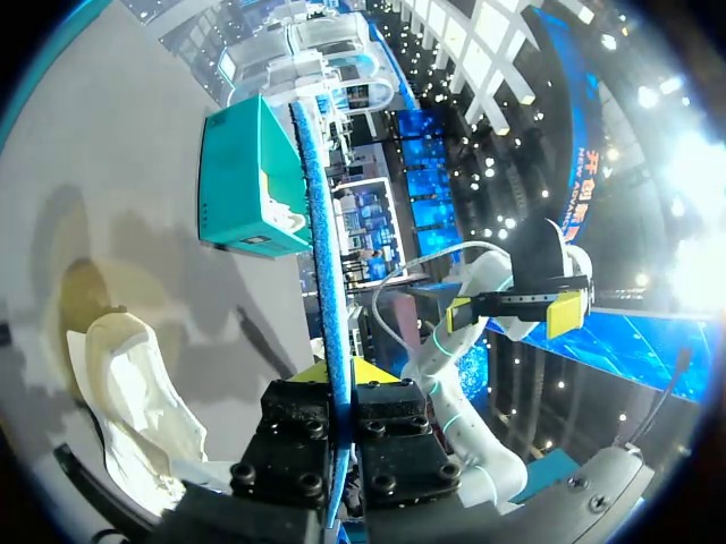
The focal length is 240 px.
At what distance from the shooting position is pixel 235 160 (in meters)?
0.37

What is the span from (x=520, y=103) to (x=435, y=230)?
4324 mm

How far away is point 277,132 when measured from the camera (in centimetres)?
51.5

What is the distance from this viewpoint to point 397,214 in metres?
6.62

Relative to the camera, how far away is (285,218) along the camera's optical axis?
55.8cm

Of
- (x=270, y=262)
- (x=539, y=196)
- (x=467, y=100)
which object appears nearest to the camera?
(x=270, y=262)

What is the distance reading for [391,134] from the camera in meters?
6.46

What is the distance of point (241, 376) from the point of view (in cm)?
41.9

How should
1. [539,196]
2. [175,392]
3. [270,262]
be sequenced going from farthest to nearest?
[539,196] > [270,262] > [175,392]

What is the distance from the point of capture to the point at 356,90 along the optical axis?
4.73 meters

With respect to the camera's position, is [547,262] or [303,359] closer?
[547,262]

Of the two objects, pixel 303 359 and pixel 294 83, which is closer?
pixel 303 359

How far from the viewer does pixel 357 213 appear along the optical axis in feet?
21.86

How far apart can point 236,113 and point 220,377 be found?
1.703 feet

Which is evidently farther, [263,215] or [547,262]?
[263,215]

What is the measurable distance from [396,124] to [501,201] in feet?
13.02

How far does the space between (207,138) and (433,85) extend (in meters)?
8.44

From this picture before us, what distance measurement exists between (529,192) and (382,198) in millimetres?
3995

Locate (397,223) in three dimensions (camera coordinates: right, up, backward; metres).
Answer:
(1.173, 1.337, -6.600)

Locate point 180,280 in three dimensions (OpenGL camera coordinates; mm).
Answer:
(-279, -15, -309)

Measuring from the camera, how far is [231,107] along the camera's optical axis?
1.227ft

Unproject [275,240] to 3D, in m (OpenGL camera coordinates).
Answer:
(-0.180, 0.068, -0.513)

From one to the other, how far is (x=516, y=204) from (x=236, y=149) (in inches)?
230.66
